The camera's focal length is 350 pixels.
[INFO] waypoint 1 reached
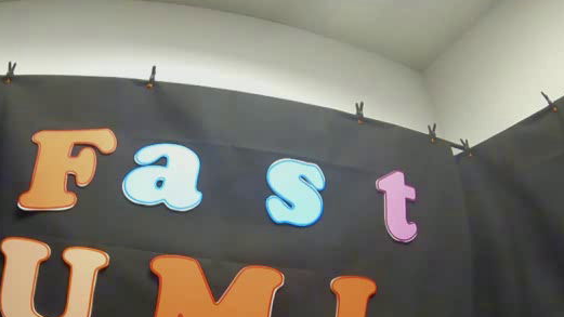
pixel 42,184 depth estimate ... 931mm
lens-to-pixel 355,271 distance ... 1060mm
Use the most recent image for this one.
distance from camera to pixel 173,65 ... 2386mm
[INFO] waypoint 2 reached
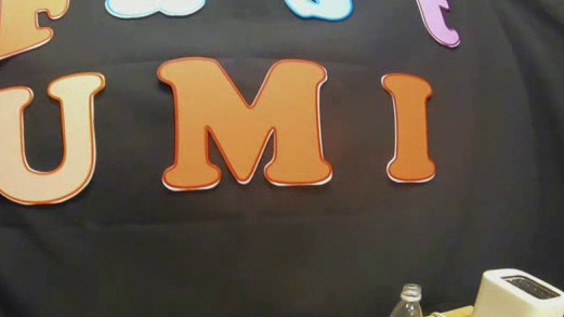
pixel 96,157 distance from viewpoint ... 679mm
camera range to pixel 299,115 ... 805mm
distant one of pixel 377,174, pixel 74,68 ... Pixel 377,174
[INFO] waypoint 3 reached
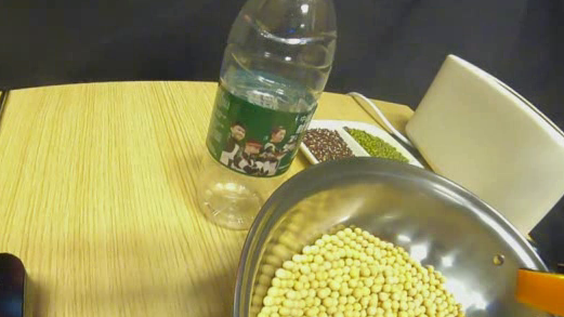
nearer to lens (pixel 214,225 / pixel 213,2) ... Pixel 214,225
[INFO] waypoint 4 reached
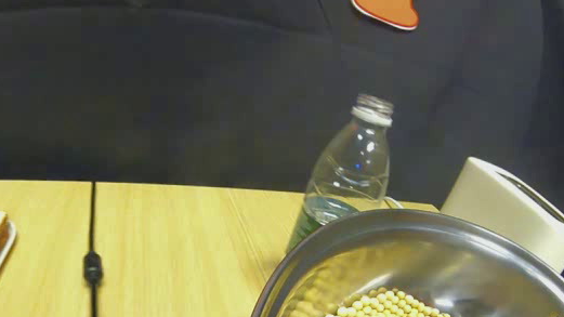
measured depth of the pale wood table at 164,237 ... 398mm
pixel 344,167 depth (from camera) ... 292mm
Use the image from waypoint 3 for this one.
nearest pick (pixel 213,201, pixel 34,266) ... Pixel 34,266
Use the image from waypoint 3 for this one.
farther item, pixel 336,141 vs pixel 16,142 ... Pixel 336,141
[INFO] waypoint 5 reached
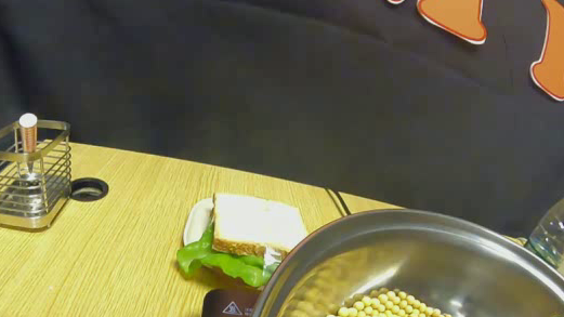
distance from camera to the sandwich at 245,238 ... 322mm
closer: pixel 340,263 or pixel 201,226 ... Pixel 340,263
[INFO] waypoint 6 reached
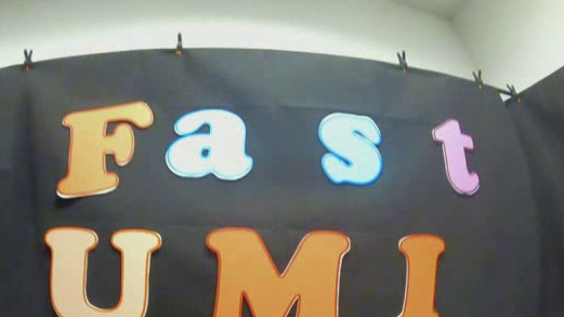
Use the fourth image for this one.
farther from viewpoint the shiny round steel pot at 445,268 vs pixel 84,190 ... Pixel 84,190
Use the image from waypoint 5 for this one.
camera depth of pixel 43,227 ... 296mm
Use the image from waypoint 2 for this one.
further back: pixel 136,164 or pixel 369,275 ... Pixel 369,275
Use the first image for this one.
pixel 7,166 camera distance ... 923mm
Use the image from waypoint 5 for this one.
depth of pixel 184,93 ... 598mm
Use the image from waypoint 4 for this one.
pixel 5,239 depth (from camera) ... 281mm
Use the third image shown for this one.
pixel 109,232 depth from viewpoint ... 233mm
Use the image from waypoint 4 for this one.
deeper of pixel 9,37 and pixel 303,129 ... Pixel 303,129
